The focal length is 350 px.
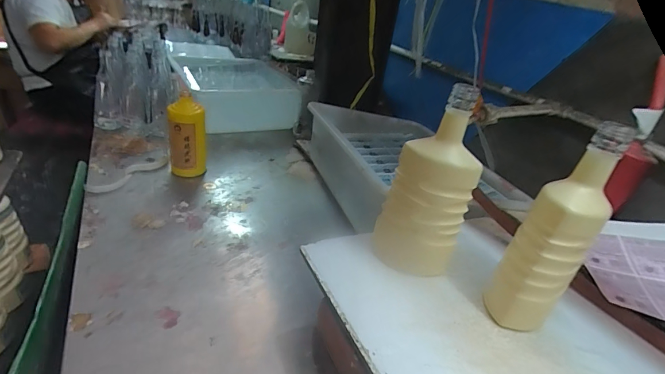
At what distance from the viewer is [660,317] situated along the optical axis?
0.478m

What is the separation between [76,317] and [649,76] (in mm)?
993

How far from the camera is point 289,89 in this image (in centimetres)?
99.3

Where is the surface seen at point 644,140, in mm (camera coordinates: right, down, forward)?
(541, -81, 612)

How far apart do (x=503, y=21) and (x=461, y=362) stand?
2.146 ft

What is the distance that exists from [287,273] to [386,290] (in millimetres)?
225

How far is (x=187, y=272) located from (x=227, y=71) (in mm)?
798

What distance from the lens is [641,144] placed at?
611 millimetres

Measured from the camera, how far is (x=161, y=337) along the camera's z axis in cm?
47.6

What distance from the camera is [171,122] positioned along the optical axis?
726 millimetres

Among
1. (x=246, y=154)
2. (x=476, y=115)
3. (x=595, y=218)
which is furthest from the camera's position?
(x=246, y=154)

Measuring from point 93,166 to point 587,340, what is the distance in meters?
0.921

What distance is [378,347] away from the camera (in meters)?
0.378

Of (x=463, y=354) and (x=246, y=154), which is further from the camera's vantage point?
(x=246, y=154)

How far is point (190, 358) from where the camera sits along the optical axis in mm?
455

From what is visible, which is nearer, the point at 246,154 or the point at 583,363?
the point at 583,363

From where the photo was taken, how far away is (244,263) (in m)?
0.620

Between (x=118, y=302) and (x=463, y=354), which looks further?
(x=118, y=302)

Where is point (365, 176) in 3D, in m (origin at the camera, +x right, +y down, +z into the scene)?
(0.060, -0.018, 0.645)

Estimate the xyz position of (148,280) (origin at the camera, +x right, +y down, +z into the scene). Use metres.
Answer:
(-0.286, 0.146, 0.547)

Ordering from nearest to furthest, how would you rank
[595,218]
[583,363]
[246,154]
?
1. [595,218]
2. [583,363]
3. [246,154]

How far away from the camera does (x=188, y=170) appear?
804 millimetres

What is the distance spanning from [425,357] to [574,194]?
9.29 inches
